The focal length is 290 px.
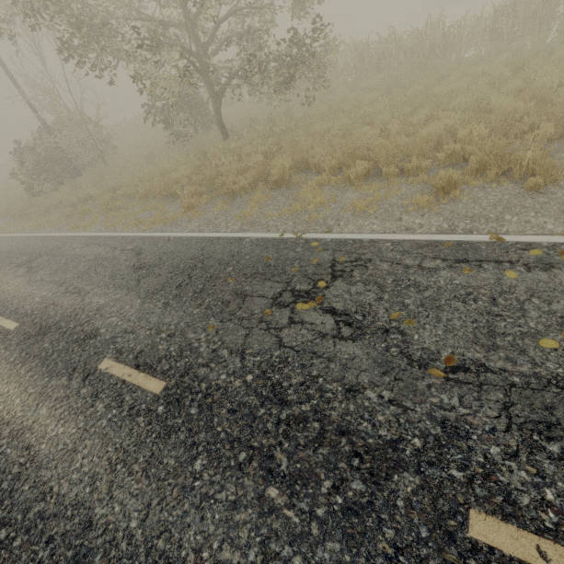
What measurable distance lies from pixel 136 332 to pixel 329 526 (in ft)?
13.3

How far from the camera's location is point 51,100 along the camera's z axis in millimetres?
15086

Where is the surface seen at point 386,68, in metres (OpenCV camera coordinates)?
(4.94, -10.06, 13.78)

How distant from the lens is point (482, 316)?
3376mm

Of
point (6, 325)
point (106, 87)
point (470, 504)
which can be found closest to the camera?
point (470, 504)

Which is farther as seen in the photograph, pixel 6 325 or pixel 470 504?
pixel 6 325

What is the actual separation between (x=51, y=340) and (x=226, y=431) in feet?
14.9

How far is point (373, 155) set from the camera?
24.6 ft

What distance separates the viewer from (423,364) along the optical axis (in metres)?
3.15

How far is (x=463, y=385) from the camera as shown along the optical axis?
2.89 metres

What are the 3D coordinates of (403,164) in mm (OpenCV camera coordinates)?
(2739, -2661, 6632)

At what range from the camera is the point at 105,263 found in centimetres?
763

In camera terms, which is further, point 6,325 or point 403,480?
point 6,325

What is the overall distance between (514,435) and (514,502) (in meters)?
0.50

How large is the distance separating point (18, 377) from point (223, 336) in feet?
12.8

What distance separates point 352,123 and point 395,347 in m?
9.04

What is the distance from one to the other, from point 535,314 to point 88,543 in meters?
5.13

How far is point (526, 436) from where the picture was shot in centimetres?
245

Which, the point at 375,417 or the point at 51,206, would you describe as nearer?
the point at 375,417

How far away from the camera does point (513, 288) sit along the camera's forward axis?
11.6 ft

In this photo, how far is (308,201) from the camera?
7065mm

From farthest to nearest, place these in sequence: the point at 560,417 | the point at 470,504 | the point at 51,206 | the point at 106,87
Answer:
the point at 106,87, the point at 51,206, the point at 560,417, the point at 470,504

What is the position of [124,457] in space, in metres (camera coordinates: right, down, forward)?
(-1.82, 2.03, 3.41)
